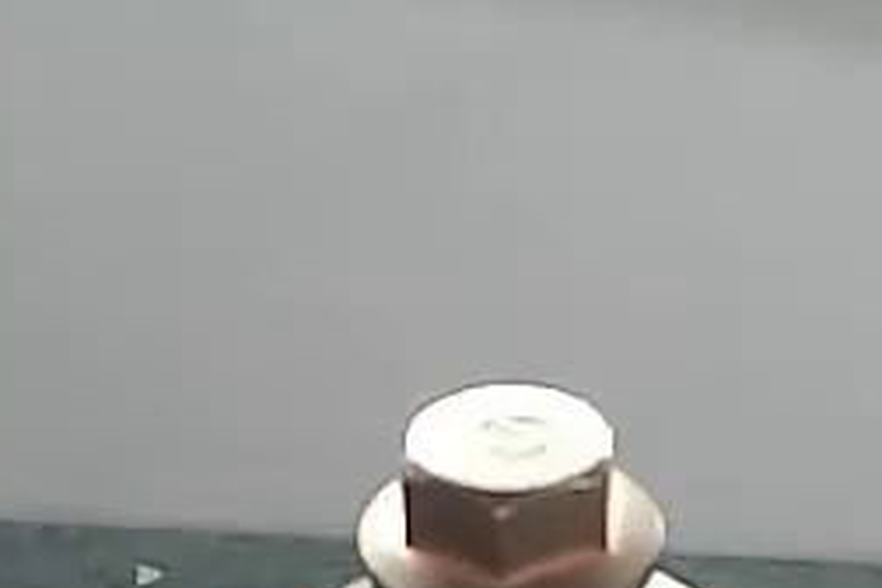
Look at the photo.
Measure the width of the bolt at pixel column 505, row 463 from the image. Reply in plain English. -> The true width of the bolt at pixel column 505, row 463 is 1.6 centimeters.
